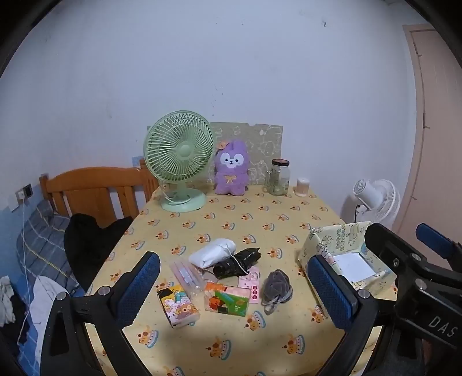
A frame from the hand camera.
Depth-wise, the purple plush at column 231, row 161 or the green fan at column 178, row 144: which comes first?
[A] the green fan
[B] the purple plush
[A]

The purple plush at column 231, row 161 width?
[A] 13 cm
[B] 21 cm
[A]

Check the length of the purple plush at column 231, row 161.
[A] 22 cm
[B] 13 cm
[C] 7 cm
[A]

